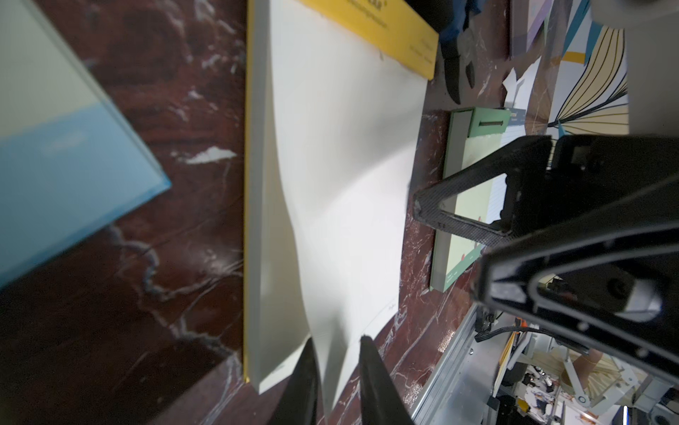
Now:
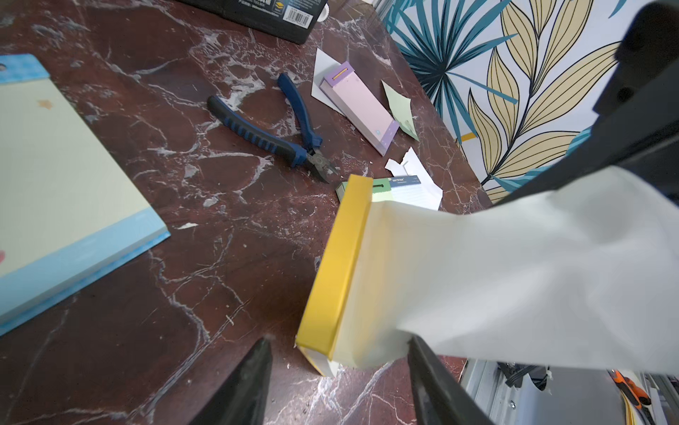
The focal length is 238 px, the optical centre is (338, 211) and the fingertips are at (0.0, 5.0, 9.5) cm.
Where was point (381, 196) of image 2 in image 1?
[491, 139]
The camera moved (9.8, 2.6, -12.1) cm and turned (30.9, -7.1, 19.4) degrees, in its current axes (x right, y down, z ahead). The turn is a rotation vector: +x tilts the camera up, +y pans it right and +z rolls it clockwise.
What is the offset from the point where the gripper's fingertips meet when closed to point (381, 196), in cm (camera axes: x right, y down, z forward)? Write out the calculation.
Same point in image 1: (491, 139)
Lens distortion: small
With the camera's turn undone = (491, 139) rotated by (-30.9, 7.1, -19.4) degrees = (511, 215)
Parallax in x = 511 - 381 = 130 px
Pixels from centre = 511 - 338 = 173 px
Depth = (focal length · move right - pixels from centre · move ahead) / parallax = (238 · 9.8 - 173 · (-12.1)) / 130 = (2332.4 - (-2093.3)) / 130 = 4425.7 / 130 = 34.0 cm
Right of the camera = (x - centre x) · depth / focal length = (381 - 338) · 34.0 / 238 = 6.1 cm
Down from the camera = (y - centre y) · depth / focal length = (196 - 211) · 34.0 / 238 = -2.1 cm
From the fingertips = (right, down, depth) - fingertips = (6.1, -2.1, 34.0) - (0.0, 5.0, 9.5) = (6.1, -7.1, 24.5) cm
If I closed now, would that point be between the fingertips? no
